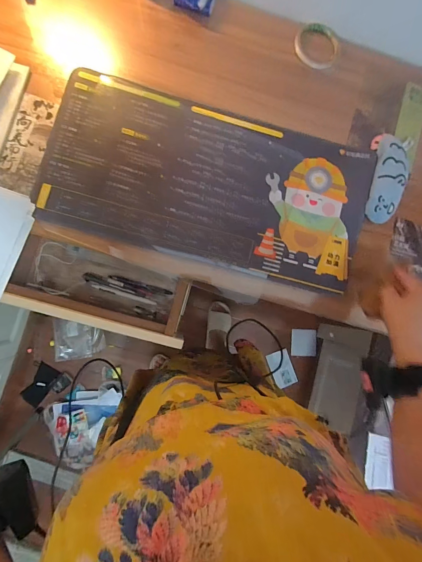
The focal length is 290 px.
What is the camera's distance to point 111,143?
0.515 m

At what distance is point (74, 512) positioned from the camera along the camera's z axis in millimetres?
239

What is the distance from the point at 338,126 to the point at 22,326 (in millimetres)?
1209

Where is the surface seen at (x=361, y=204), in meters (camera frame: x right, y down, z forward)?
(0.281, -0.144, 0.538)

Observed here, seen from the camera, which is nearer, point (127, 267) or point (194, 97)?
point (194, 97)

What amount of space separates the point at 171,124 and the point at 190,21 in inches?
8.35

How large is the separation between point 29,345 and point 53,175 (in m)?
0.979

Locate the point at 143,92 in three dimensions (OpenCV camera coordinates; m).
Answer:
(-0.125, -0.347, 0.531)

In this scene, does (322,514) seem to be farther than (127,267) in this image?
No

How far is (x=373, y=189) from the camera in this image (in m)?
0.531

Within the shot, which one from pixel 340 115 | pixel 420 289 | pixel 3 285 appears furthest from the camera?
pixel 340 115

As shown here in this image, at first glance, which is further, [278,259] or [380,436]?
[278,259]

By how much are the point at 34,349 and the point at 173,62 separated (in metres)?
1.177

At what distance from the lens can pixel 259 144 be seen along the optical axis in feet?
1.764

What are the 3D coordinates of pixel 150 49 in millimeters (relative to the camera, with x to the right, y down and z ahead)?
(-114, -434, 541)

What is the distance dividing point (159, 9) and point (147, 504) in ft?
2.486

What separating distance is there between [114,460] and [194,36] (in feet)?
2.302

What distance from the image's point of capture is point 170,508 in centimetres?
20.5

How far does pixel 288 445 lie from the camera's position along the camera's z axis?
0.261m

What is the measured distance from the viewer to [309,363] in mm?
1313

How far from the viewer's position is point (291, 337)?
1317mm

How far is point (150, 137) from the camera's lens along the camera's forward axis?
0.527m

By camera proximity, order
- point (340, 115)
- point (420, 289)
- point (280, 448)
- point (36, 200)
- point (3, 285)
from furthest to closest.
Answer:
point (340, 115) > point (36, 200) > point (420, 289) > point (3, 285) > point (280, 448)
